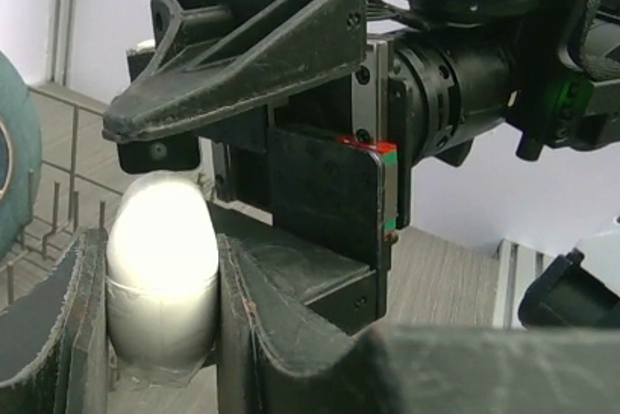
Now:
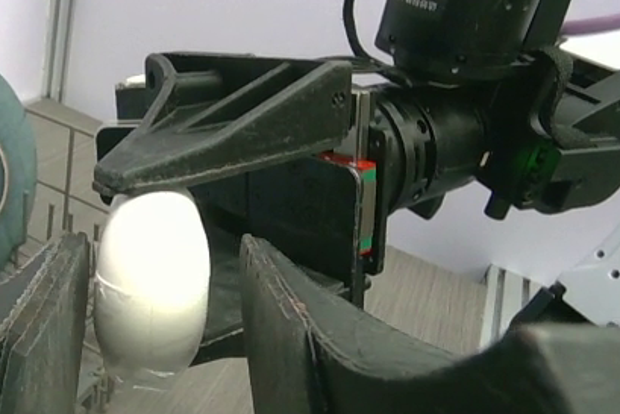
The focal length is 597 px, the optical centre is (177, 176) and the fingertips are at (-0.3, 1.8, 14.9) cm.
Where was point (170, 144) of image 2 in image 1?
[179, 84]
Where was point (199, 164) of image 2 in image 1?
[210, 102]
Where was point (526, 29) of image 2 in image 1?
out of view
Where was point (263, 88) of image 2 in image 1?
[273, 16]
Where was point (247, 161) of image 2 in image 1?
[261, 94]
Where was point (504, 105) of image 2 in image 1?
[529, 40]
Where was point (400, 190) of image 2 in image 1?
[425, 139]
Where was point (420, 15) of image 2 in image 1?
out of view
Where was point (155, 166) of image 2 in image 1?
[165, 107]
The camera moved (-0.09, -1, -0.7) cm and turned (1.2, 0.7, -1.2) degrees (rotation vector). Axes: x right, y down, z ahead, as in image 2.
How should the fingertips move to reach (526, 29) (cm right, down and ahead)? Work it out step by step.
Match in image 1: out of view, so can't triangulate
Depth by eye ≈ 23.2 cm
Right of the camera ≈ 13.7 cm
Down from the camera ≈ -5.8 cm
From the fingertips = (right, down, depth) − fingertips = (13.7, -5.8, 23.2) − (-0.3, 1.8, 14.9) = (14.0, -7.6, 8.3) cm
Would closing now pinch that exact spot? no
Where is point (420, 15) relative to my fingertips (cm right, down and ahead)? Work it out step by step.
Match in image 1: out of view, so can't triangulate
Depth by eye ≈ 23.0 cm
Right of the camera = (x − centre x) × depth ÷ focal length = (420 − 177) × 23.0 ÷ 597 = 9.4 cm
Down from the camera = (y − centre y) × depth ÷ focal length = (15 − 176) × 23.0 ÷ 597 = -6.2 cm
From the fingertips = (right, down, depth) − fingertips = (9.4, -6.2, 23.0) − (-0.3, 1.8, 14.9) = (9.7, -8.0, 8.1) cm
Would closing now pinch that exact spot? no
